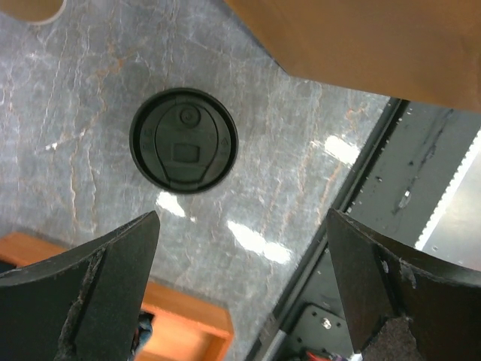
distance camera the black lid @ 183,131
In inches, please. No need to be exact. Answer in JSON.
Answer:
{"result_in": 9}
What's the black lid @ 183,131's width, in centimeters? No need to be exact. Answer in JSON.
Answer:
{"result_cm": 8}
